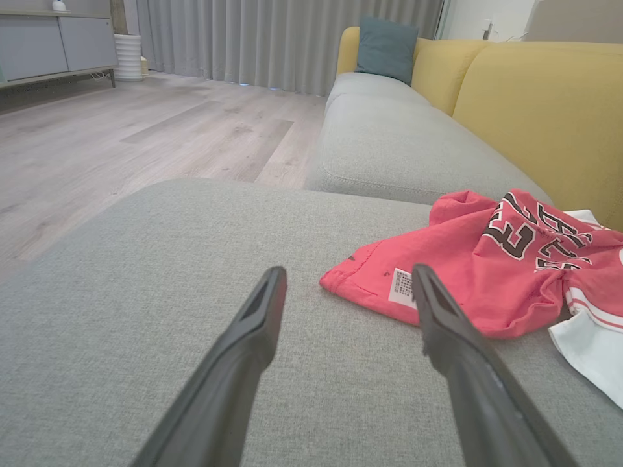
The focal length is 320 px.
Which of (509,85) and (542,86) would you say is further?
(509,85)

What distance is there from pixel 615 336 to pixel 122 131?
208.1 centimetres

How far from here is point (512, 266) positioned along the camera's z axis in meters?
0.295

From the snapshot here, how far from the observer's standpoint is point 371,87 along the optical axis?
1.717 meters

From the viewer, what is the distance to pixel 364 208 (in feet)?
1.407

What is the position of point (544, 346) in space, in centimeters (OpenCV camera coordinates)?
(18.7, 9.1, 22.9)

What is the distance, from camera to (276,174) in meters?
1.486

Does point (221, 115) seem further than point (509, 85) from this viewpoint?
Yes

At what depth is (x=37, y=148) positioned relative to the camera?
147.2 centimetres

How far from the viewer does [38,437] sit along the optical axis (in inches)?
6.86

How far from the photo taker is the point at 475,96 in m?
1.260

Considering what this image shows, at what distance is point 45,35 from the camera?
78.31 inches

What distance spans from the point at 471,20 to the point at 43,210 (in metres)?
2.734

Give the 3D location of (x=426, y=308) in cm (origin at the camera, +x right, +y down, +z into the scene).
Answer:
(3.2, 2.1, 8.4)

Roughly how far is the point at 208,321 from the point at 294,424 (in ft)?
0.328

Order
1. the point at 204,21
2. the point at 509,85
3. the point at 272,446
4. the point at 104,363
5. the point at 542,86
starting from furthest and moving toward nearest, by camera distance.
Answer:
the point at 204,21 → the point at 509,85 → the point at 542,86 → the point at 104,363 → the point at 272,446

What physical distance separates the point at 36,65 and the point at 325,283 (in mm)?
2565

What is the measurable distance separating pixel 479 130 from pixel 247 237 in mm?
1165

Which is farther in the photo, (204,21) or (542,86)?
(204,21)

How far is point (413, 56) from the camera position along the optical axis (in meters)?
2.462

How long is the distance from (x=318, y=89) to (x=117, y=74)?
1868mm

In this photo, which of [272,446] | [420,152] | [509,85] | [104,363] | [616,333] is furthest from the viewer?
[509,85]

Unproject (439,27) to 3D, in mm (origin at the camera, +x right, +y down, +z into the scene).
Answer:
(1221, -1988, 2963)
